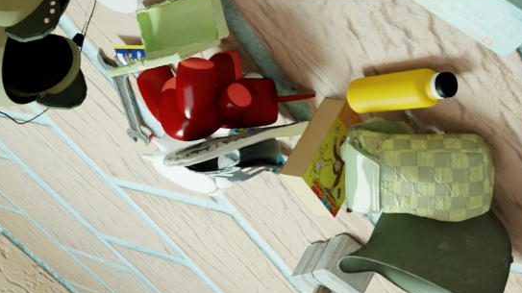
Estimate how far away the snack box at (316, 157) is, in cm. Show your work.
Edges: (336, 98), (312, 213)
Actual span ≈ 15.4 cm
Span in the image = sqrt((336 - 312)^2 + (213 - 98)^2) = 117 px
Focal length ≈ 880 px
Depth = focal length * actual span / span in the image = 880 * 15.4 / 117 = 115.8 cm
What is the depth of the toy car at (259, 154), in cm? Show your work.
Edges: (228, 168), (283, 158)
Actual span ≈ 8.8 cm
Span in the image = sqrt((283 - 228)^2 + (168 - 158)^2) = 56 px
Depth = focal length * actual span / span in the image = 880 * 8.8 / 56 = 138.3 cm
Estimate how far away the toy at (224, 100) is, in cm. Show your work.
Edges: (162, 128), (313, 95)
Actual span ≈ 20.8 cm
Span in the image = sqrt((313 - 162)^2 + (128 - 95)^2) = 155 px
Depth = focal length * actual span / span in the image = 880 * 20.8 / 155 = 118.1 cm
